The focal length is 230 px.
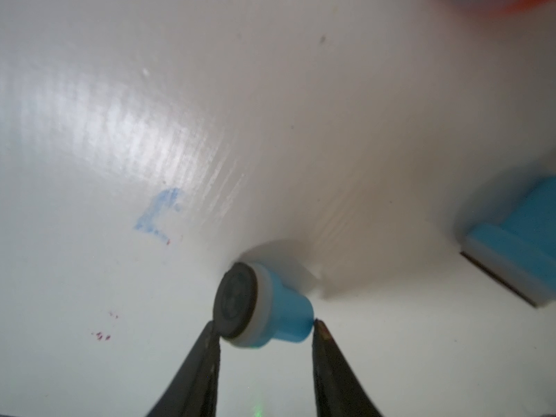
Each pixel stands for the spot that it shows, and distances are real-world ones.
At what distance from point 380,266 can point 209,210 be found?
2.94 inches

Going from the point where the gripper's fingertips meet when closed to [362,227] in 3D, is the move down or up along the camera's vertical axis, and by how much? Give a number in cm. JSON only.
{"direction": "up", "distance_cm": 4.3}

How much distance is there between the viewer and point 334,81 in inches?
2.41

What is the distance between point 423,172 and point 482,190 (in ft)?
0.08

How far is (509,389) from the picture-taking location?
198mm

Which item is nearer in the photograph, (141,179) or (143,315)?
(141,179)

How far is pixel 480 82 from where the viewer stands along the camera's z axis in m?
0.07

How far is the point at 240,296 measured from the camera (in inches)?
3.29

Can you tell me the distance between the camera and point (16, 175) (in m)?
0.07

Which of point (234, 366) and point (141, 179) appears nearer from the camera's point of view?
point (141, 179)

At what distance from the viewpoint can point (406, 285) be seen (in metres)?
0.11

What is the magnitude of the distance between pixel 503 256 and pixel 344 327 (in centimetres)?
7.6

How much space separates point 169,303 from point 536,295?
0.13 meters

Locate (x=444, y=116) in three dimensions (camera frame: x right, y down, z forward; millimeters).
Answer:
(48, -25, 69)

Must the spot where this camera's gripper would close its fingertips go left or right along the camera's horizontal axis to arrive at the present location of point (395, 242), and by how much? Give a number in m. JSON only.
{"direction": "right", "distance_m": 0.051}

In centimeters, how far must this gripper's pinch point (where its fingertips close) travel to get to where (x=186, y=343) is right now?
5.4

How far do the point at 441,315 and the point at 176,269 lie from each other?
0.14 m

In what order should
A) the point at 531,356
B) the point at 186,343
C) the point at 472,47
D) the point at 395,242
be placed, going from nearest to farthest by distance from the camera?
1. the point at 472,47
2. the point at 395,242
3. the point at 186,343
4. the point at 531,356

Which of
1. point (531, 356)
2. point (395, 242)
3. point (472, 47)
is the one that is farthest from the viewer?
point (531, 356)

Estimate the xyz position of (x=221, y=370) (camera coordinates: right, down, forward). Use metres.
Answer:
(-0.034, 0.091, 0.140)

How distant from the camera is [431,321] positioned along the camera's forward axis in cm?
13.1

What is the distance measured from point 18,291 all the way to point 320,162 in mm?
128

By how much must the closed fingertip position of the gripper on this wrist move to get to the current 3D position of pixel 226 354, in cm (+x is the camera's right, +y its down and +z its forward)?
(-2.4, 2.7, 3.5)

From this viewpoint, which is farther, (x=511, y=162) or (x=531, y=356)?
(x=531, y=356)

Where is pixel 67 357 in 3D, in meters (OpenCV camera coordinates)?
(-0.110, 0.073, 0.118)

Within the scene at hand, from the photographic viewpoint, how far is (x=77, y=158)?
0.06 meters

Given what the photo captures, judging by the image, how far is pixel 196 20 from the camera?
0.05 metres
